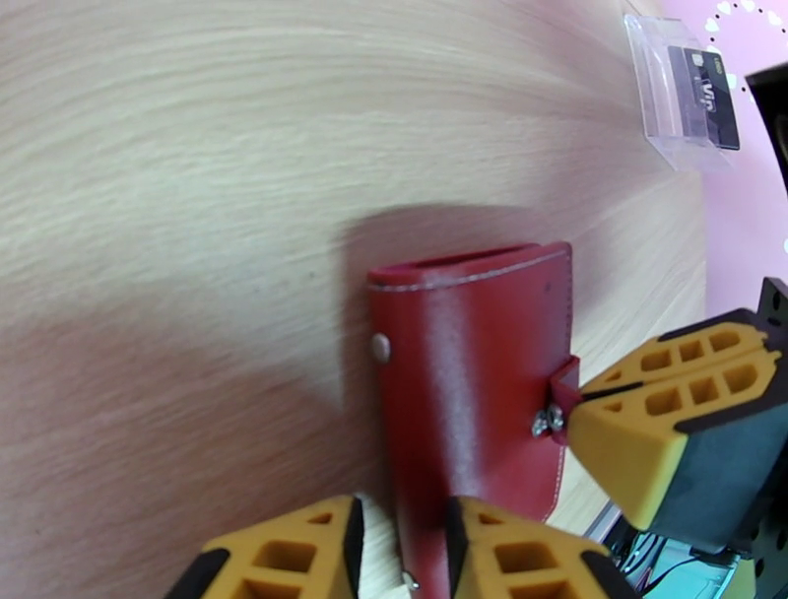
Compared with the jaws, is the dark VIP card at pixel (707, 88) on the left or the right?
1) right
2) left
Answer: 1)
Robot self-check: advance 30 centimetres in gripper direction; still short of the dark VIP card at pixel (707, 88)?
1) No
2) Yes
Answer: 1)
